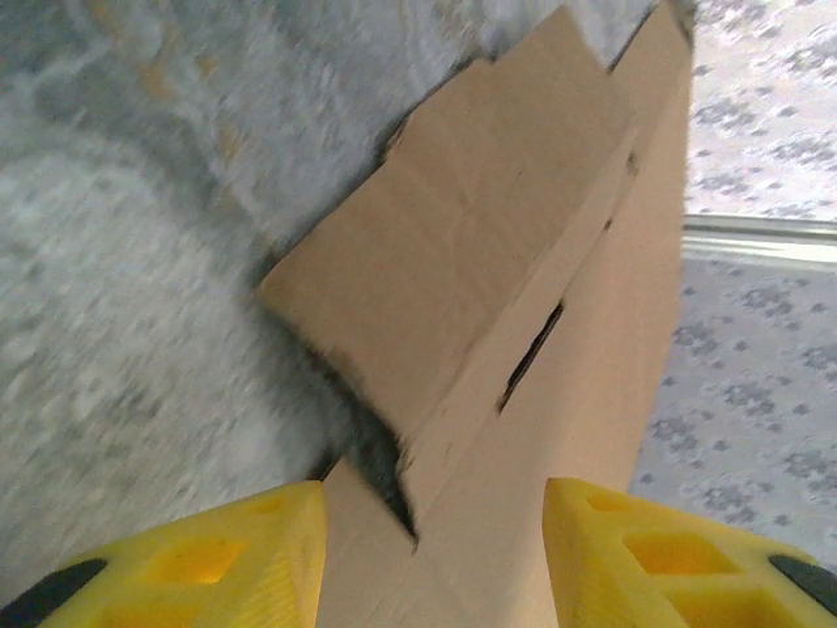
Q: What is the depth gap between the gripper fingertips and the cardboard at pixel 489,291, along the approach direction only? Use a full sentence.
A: Projected onto the approach axis, the distance from the fingertips to the cardboard at pixel 489,291 comes to 54 millimeters.
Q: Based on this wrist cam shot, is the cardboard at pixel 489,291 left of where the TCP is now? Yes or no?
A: No.
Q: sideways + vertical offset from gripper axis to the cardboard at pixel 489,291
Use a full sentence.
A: The alignment correction needed for the cardboard at pixel 489,291 in the end effector's frame is 15 millimeters right and 20 millimeters up.
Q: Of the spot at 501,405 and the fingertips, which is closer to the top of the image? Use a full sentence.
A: The spot at 501,405 is nearer the top of the image than the fingertips.
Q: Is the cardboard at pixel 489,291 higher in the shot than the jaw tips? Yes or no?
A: Yes.
